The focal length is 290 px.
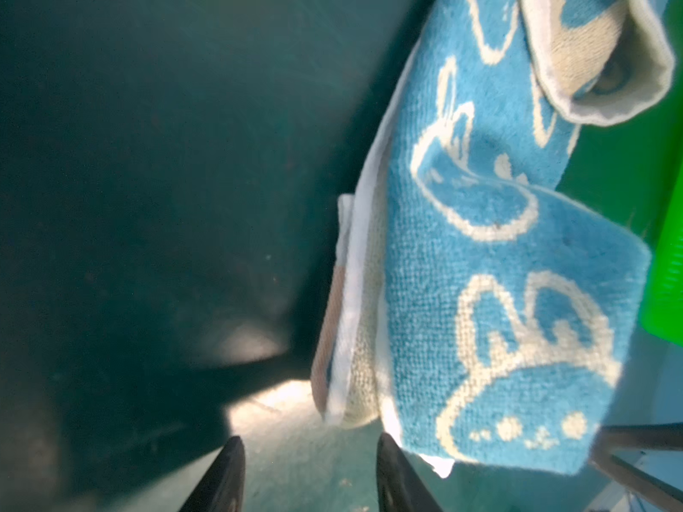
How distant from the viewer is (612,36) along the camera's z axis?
0.462 feet

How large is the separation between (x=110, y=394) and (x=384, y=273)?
86 millimetres

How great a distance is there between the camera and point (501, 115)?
12.7 centimetres

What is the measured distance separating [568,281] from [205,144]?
11.5 centimetres

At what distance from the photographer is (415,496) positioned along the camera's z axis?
2.62 inches

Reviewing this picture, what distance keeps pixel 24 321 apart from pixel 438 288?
0.355ft

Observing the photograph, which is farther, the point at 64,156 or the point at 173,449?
the point at 173,449

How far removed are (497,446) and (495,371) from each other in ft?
0.072

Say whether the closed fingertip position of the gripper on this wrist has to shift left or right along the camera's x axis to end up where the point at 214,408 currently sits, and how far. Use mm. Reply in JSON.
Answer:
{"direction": "left", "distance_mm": 32}

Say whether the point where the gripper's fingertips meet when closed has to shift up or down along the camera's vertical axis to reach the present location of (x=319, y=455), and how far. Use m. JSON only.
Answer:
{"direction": "down", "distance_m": 0.027}

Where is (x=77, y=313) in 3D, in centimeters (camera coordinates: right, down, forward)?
(-6.7, 1.4, 6.5)

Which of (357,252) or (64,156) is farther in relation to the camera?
(357,252)

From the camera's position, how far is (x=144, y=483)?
3.20 inches

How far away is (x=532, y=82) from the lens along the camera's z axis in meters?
0.134

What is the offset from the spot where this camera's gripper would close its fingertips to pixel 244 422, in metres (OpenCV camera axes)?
(-0.024, 0.002, 0.006)

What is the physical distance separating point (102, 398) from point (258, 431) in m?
0.052

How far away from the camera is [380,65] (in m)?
0.104

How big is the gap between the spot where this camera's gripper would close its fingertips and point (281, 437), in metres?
0.024

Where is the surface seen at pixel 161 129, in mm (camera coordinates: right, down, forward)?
(-46, -30, 70)

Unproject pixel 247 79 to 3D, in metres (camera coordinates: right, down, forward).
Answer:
(-0.027, -0.046, 0.080)

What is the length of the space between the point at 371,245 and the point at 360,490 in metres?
0.122

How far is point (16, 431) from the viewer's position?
62mm

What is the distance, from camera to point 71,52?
5.8cm

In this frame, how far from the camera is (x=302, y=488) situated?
11.9 cm

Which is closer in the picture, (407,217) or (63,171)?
(63,171)
